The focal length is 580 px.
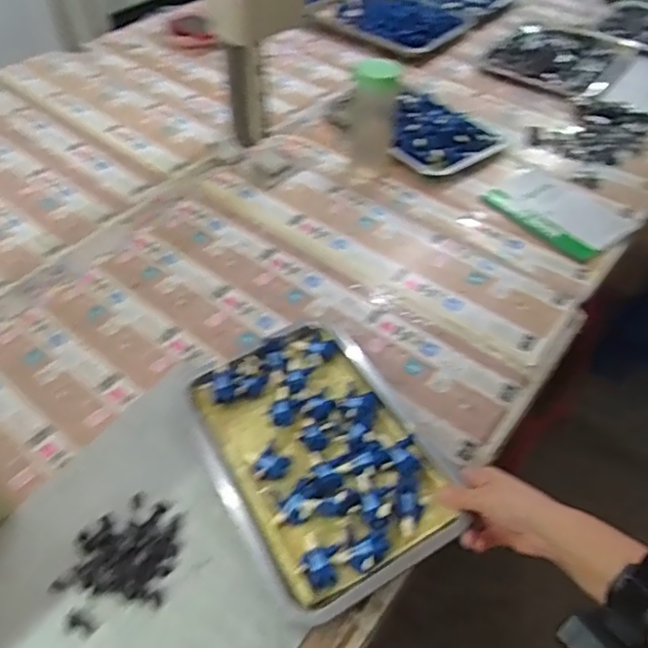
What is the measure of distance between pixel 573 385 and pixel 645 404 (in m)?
0.174

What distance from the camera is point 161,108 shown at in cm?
107.1

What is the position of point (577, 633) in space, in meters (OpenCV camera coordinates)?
(0.190, 0.233, 0.451)

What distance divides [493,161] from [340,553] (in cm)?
71.5

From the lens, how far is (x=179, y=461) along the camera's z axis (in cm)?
61.8

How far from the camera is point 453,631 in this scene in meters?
1.112

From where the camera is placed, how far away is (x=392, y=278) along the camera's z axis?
796 mm

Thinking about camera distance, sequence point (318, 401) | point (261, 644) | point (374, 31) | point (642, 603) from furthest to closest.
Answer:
1. point (374, 31)
2. point (318, 401)
3. point (261, 644)
4. point (642, 603)

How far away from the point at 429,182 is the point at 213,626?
71.2 cm

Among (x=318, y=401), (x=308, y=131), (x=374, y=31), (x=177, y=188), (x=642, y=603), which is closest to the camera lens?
(x=642, y=603)

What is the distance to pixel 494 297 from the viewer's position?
773mm

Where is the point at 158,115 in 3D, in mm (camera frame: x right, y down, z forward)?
(-312, -393, 1073)

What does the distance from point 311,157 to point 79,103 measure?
46.7cm

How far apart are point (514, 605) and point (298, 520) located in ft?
2.357

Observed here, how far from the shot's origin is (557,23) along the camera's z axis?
4.362 ft

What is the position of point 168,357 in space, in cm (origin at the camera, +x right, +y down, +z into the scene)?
(-19.2, 4.1, 71.2)

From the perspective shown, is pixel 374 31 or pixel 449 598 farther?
pixel 374 31

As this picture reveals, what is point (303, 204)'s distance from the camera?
35.56 inches

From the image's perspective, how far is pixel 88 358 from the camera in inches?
28.19

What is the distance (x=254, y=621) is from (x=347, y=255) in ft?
1.597

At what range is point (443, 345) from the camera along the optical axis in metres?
0.725

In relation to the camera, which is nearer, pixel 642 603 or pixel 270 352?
pixel 642 603

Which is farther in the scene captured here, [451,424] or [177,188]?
[177,188]
